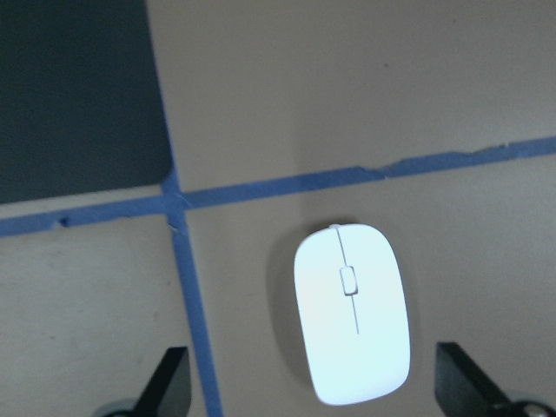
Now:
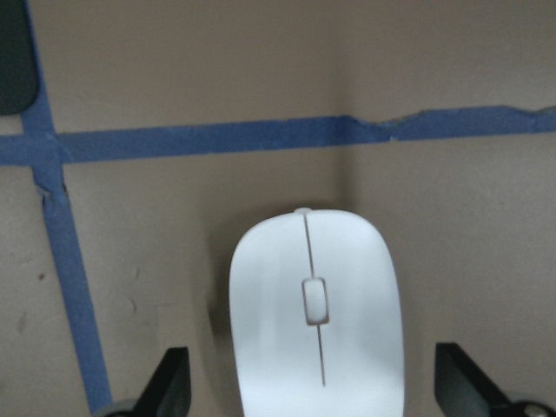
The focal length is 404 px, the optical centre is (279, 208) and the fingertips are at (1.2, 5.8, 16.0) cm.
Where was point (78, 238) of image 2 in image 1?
[194, 257]
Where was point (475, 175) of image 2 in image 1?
[440, 194]
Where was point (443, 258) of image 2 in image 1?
[426, 249]
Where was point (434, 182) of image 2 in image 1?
[415, 202]
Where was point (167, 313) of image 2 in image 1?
[250, 300]
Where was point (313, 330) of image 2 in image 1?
[349, 298]
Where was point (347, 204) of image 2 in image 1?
[362, 221]
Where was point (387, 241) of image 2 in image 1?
[390, 241]
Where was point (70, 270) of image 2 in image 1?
[188, 277]
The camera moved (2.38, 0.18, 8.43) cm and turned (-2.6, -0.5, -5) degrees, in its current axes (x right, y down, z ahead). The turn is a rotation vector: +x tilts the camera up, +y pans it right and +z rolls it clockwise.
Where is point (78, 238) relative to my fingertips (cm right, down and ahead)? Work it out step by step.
Match in image 1: (194, 257)
Lens distortion: small
With the camera's turn undone = (194, 257) rotated by (2.6, 0.5, 5) degrees = (195, 231)
Shift in x = 195 − 78 = 117 px
Pixels from centre = 195 − 279 = -84 px
Depth = (focal length × move right − pixels from centre × move ahead) ÷ shift = (404 × 2.38 − (-84) × 8.43) ÷ 117 = (961.52 − (-708.12)) ÷ 117 = 1669.64 ÷ 117 = 14.3 cm
Right of the camera = (x − centre x) × depth ÷ focal length = (78 − 279) × 14.3 ÷ 404 = -7.1 cm
Down from the camera = (y − centre y) × depth ÷ focal length = (238 − 208) × 14.3 ÷ 404 = 1.1 cm
From the fingertips = (right, down, depth) − fingertips = (-7.1, 1.1, 14.3) − (1.2, 5.8, 16.0) = (-8.3, -4.7, -1.7) cm
Would the fingertips close on that exact spot? no
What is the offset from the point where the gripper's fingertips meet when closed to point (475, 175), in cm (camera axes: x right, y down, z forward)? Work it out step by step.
Match in image 1: (440, 194)
Lens distortion: small
With the camera's turn undone = (440, 194) rotated by (2.6, 0.5, 5) degrees = (446, 190)
Shift in x = 446 − 475 = -29 px
Pixels from centre = 446 − 279 = 167 px
Depth = (focal length × move right − pixels from centre × move ahead) ÷ shift = (404 × 2.38 − 167 × 8.43) ÷ (-29) = (961.52 − 1407.81) ÷ (-29) = -446.29 ÷ (-29) = 15.4 cm
Right of the camera = (x − centre x) × depth ÷ focal length = (475 − 279) × 15.4 ÷ 404 = 7.5 cm
Down from the camera = (y − centre y) × depth ÷ focal length = (175 − 208) × 15.4 ÷ 404 = -1.3 cm
From the fingertips = (right, down, depth) − fingertips = (7.5, -1.3, 15.4) − (1.2, 5.8, 16.0) = (6.3, -7.1, -0.6) cm
Would the fingertips close on that exact spot? no
